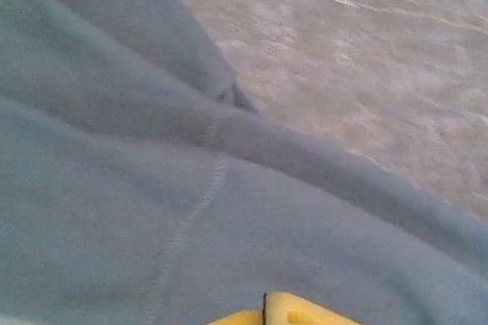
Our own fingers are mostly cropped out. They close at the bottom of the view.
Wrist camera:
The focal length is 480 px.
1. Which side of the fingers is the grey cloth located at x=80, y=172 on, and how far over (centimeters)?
10.2 cm left
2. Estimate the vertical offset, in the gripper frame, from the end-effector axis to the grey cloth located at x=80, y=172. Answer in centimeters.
5.9 cm down
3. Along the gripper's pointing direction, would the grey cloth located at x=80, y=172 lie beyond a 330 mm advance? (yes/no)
No
